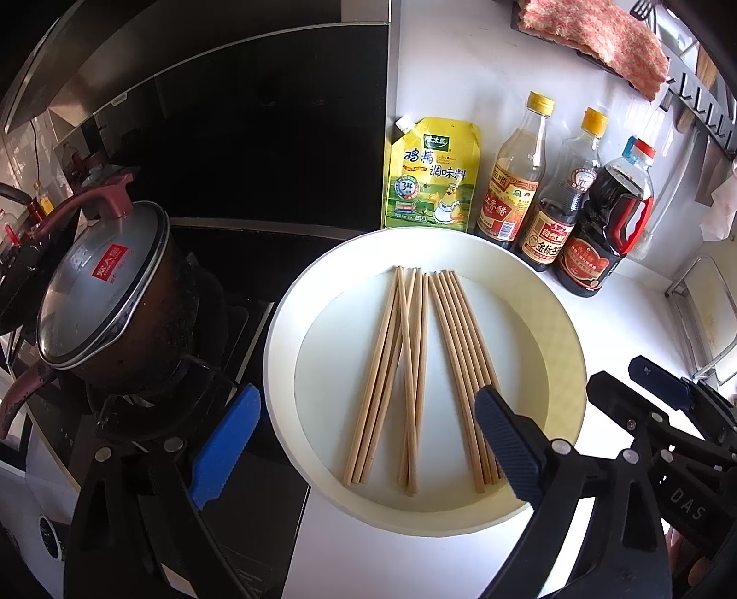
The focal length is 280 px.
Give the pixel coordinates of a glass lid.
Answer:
(106,296)

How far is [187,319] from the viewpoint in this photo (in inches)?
8.79

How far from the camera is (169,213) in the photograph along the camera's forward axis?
1.399ft

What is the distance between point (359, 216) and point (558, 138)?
1.025ft

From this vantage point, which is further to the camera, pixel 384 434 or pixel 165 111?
pixel 165 111

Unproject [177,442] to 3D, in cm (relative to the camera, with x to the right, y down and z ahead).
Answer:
(-5.8, 4.0, 6.4)

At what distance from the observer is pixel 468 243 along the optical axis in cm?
29.8

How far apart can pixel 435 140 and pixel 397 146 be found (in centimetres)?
5.3

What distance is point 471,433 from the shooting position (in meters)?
0.222

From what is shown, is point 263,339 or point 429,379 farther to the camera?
point 263,339

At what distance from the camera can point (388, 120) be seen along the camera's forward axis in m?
0.273

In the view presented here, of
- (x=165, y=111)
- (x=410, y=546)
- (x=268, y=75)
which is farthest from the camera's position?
(x=165, y=111)

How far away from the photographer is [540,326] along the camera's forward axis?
0.275 metres

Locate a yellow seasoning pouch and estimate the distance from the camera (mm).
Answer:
(434, 175), 359 mm

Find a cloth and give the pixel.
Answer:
[593, 37]

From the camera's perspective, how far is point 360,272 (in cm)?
31.2

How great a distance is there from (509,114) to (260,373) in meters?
0.441

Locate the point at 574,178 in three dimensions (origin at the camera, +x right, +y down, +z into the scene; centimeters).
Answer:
(25.2, -15.8, 24.8)

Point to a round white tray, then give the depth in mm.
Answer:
[566,323], 237 mm

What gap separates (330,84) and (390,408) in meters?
0.335

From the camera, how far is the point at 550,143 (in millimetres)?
277
